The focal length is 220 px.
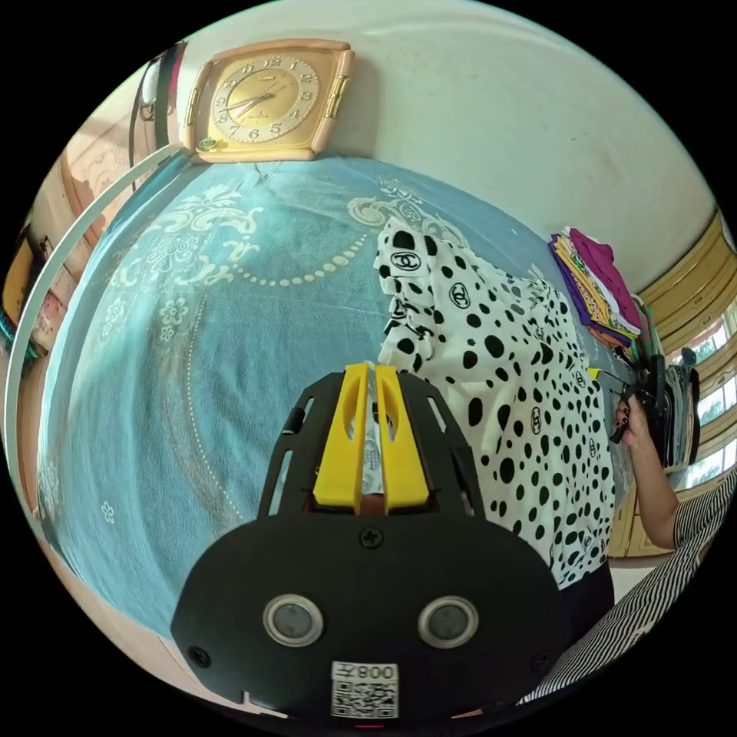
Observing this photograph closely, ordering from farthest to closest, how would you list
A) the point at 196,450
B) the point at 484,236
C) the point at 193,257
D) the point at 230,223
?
the point at 484,236, the point at 230,223, the point at 193,257, the point at 196,450

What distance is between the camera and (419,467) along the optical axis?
70mm

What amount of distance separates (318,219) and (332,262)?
10.4cm

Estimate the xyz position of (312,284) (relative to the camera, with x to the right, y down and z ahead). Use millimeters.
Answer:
(-69, -104, 231)

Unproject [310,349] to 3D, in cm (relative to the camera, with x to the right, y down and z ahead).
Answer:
(-6.0, -2.5, 20.4)

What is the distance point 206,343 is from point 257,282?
0.089 m

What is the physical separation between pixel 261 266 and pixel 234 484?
0.774 ft

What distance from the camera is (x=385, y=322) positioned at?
0.237m

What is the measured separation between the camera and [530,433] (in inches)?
9.71

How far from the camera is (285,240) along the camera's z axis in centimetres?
24.6

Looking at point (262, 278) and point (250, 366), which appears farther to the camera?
point (262, 278)

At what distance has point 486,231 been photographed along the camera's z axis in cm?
41.3

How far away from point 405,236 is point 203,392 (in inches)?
11.24

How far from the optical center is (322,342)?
0.210 meters

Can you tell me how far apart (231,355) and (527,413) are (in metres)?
0.368

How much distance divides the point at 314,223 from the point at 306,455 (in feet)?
1.078

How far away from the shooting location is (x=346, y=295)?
0.237 m

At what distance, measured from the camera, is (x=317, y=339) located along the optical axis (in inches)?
8.24

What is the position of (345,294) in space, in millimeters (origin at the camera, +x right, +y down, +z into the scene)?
(-31, -93, 237)

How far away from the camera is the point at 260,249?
23.1 centimetres

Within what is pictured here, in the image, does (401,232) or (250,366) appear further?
(401,232)

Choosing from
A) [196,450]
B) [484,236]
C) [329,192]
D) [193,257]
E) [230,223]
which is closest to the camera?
[196,450]

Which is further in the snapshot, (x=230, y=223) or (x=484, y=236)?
(x=484, y=236)
